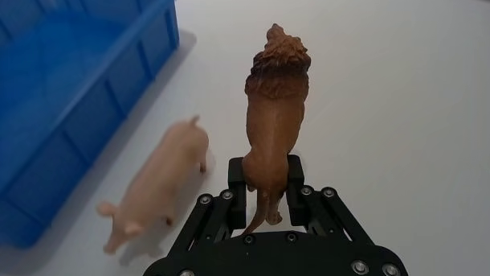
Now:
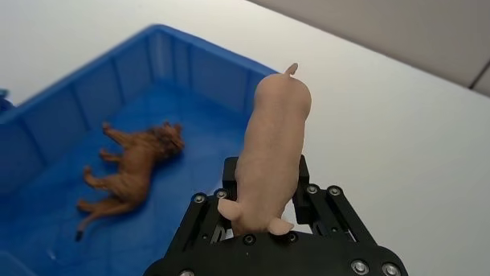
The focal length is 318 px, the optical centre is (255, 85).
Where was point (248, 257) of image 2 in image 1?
on the gripper
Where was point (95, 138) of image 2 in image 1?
out of view
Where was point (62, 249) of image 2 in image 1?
out of view
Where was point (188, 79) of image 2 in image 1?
[80, 2]
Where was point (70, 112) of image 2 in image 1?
out of view
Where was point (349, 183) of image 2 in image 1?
hidden
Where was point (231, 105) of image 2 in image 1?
[130, 21]
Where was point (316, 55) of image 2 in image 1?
out of view
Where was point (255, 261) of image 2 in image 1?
on the gripper
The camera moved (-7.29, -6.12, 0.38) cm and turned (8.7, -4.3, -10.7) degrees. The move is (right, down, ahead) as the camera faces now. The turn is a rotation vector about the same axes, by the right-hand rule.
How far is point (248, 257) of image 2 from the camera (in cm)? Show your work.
In image 1: it moves with the camera, so can't triangulate
Depth by eye ≈ 10.5 cm
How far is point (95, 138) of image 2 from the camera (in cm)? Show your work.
In image 1: out of view, so can't triangulate
Depth by eye ≈ 30.8 cm
